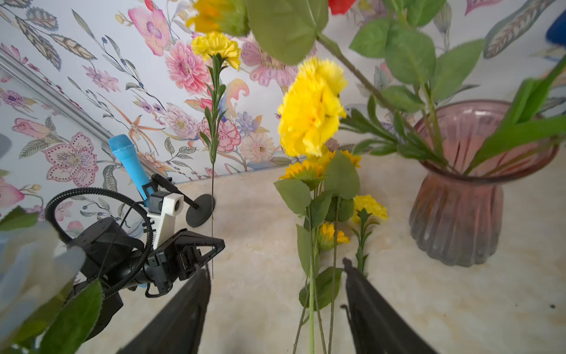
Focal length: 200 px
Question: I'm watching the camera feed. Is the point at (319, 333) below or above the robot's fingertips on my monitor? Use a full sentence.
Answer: In the photo, the point at (319, 333) is below the robot's fingertips.

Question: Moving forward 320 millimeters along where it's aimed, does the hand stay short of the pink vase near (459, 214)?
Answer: no

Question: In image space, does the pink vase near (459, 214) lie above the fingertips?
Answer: Yes.

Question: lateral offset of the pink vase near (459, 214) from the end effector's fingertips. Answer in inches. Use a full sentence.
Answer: Lining my fingers up with the pink vase near (459, 214) takes a sideways move of 8.6 inches to the right.

